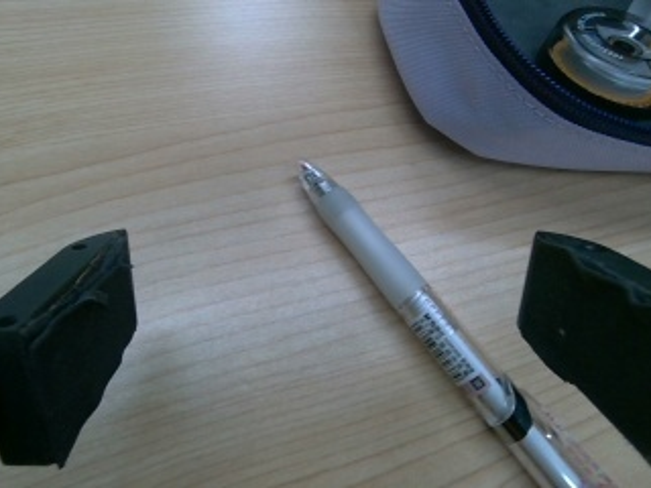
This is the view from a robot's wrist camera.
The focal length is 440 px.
Is it the case that the spot at pixel (534, 184) is closer to the camera than the spot at pixel (529, 98)? Answer yes or no.
no
How far from the camera would you say the open grey pencil case at pixel (503, 112) is?
The z-distance from the camera to the open grey pencil case at pixel (503, 112) is 0.134 m.
i need the depth for the spot at pixel (344, 454)
The depth at the spot at pixel (344, 454) is 0.110 m.
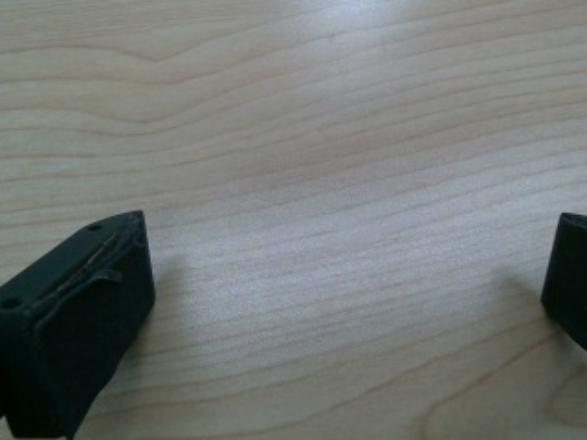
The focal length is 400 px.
Is it the case that the spot at pixel (88, 334) is closer to the camera than the spot at pixel (514, 178)? Answer yes or no.
yes
How far from the camera would you say the spot at pixel (65, 92) is?
The z-distance from the camera to the spot at pixel (65, 92) is 0.124 m.
i need the depth for the spot at pixel (505, 352)
The depth at the spot at pixel (505, 352) is 0.087 m.
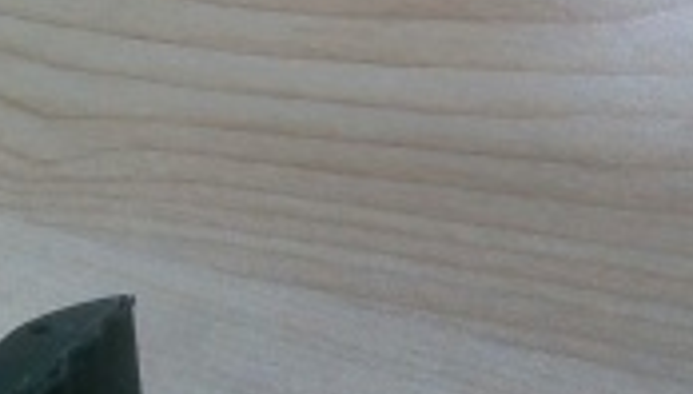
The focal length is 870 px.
Is it the case that the spot at pixel (209, 161) is closer to the camera than the spot at pixel (635, 360)? Answer yes or no.
no
How far from the camera would you say the spot at pixel (17, 169) is?
The z-distance from the camera to the spot at pixel (17, 169) is 0.135 m.
i need the depth for the spot at pixel (404, 161)
The depth at the spot at pixel (404, 161) is 0.132 m.
